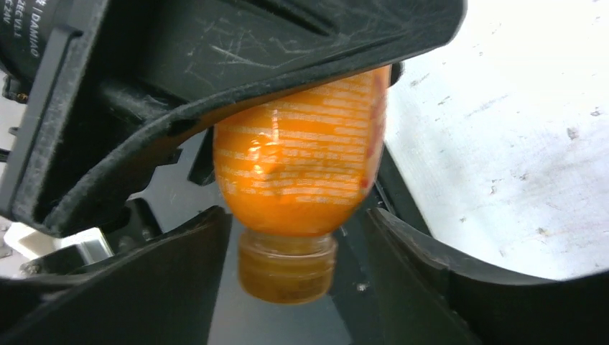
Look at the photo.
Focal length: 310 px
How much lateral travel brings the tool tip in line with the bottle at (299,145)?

2 millimetres right to line up with the bottle at (299,145).

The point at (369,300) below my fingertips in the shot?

Yes.

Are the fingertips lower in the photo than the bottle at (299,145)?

Yes.

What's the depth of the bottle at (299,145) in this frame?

Roughly 98 millimetres from the viewpoint.

